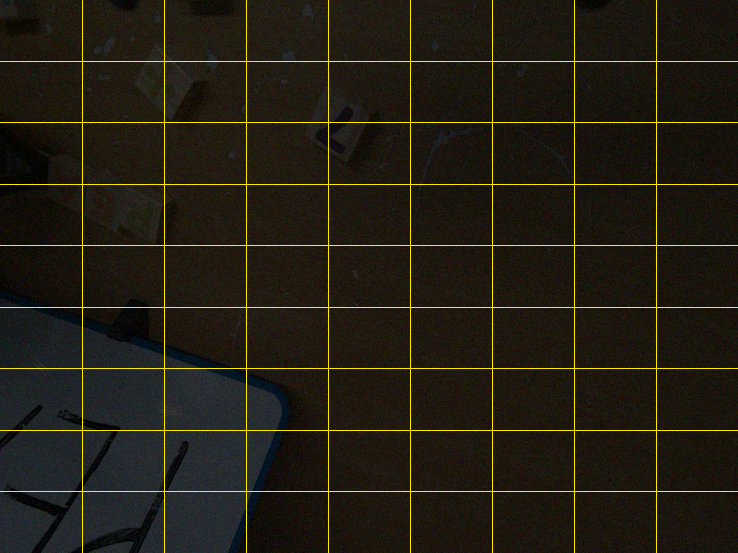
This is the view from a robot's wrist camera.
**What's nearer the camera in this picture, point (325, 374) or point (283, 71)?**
point (283, 71)

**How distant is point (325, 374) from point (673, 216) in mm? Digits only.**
239

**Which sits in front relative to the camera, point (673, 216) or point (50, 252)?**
point (673, 216)

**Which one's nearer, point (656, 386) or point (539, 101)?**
point (539, 101)

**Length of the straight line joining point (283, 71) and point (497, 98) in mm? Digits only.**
122

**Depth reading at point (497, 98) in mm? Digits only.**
225

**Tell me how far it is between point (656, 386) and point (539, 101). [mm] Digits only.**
175

